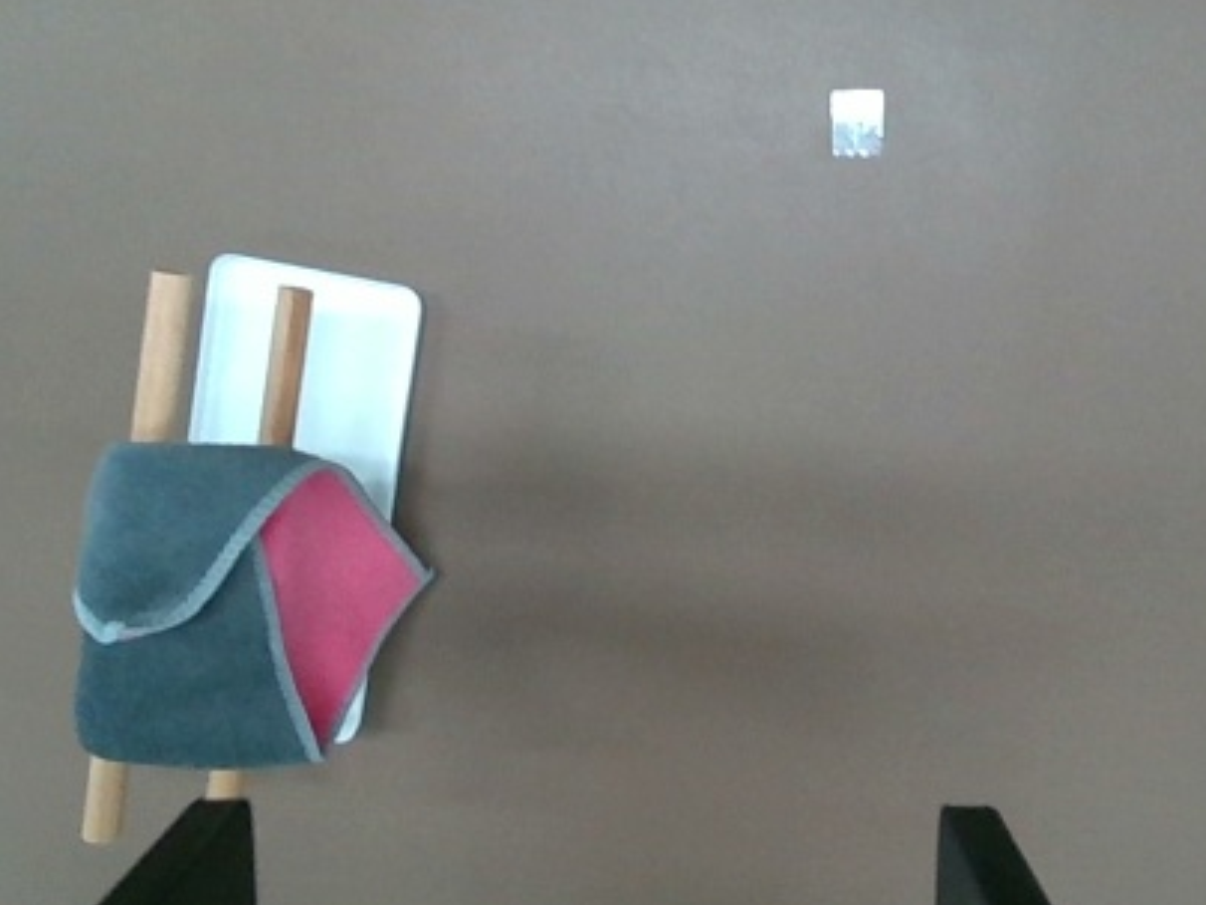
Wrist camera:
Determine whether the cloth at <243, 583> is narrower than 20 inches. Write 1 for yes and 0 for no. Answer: 1
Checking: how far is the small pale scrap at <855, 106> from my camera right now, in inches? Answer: 21.9 inches
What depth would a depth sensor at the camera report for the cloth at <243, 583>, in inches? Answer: 18.4 inches
